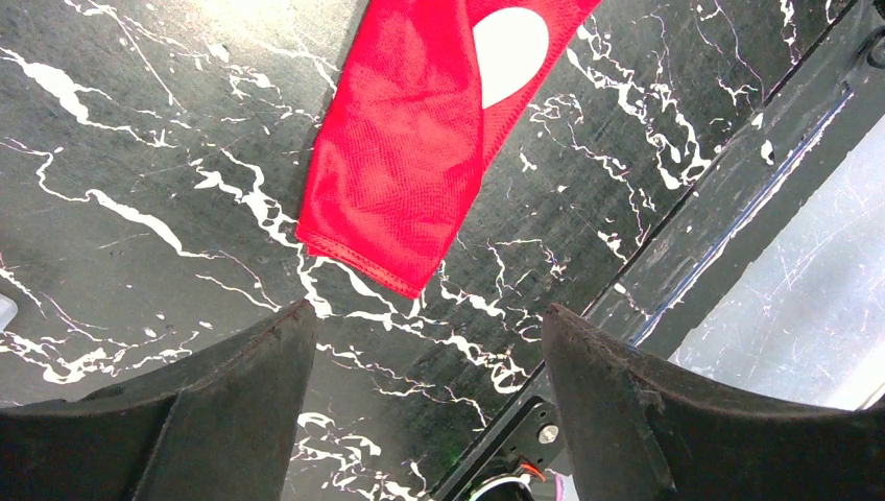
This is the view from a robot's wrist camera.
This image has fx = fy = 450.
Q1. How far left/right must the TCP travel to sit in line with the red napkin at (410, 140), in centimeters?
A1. left 1.0 centimeters

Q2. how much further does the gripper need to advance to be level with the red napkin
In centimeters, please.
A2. 11.2 centimeters

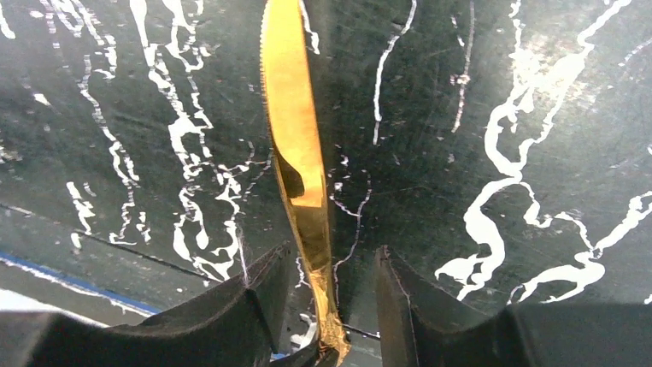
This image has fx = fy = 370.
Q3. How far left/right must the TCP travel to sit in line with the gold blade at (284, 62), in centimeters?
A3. left 1.4 centimeters

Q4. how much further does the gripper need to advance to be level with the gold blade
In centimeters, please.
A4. 3.8 centimeters

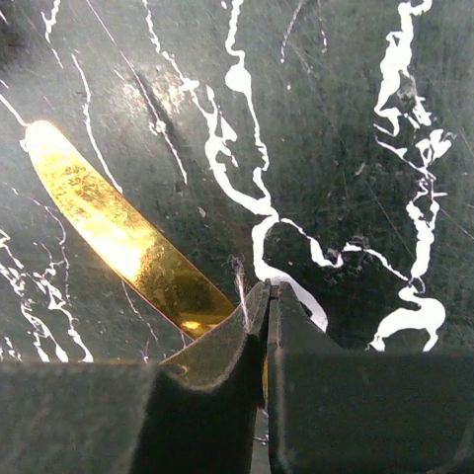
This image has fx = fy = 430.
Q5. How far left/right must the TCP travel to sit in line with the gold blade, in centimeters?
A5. left 5.1 centimeters

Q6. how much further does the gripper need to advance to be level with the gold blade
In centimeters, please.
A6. 1.7 centimeters

